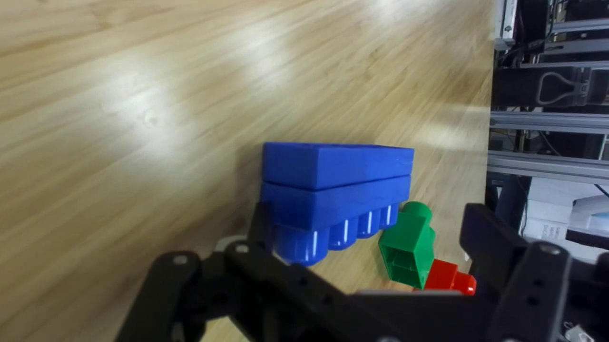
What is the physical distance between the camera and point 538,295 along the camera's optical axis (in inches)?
3.39

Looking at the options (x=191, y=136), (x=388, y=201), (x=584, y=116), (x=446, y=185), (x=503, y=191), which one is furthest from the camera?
(x=503, y=191)

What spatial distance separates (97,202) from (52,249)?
1.8cm

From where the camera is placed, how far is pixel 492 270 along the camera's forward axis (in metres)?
0.134

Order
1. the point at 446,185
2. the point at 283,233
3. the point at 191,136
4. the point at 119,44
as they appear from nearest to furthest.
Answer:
1. the point at 119,44
2. the point at 191,136
3. the point at 283,233
4. the point at 446,185

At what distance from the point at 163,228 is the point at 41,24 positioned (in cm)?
7.3

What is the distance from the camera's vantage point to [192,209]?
0.141 meters

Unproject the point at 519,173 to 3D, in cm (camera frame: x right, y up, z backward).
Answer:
(54.0, -0.2, -87.7)

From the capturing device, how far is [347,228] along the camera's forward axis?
0.632 feet

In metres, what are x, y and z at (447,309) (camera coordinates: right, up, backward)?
(0.037, -0.035, -0.090)

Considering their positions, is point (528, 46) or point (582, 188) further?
point (582, 188)

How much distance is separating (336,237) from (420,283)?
0.184 m

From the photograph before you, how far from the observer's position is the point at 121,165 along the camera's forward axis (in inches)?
4.51

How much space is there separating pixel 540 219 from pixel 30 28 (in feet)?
5.296

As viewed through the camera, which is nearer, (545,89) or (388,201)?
(388,201)

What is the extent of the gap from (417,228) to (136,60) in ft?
0.886

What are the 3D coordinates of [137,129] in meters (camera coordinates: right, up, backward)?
(-0.056, 0.015, -0.118)

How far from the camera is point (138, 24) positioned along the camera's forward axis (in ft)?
0.369

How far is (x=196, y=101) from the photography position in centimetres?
13.6

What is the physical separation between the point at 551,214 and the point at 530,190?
0.132m

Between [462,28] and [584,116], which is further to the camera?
[584,116]

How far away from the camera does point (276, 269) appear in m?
0.097

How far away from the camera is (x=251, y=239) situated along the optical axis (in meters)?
0.124
